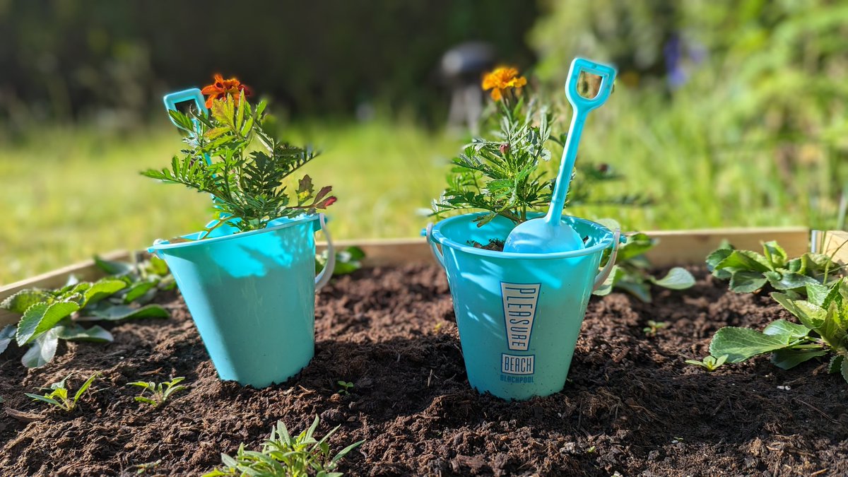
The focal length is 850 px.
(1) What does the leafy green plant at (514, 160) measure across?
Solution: 5.9 in
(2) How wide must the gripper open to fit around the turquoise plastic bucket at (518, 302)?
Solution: 6.4 in
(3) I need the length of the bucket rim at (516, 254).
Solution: 6.4 in
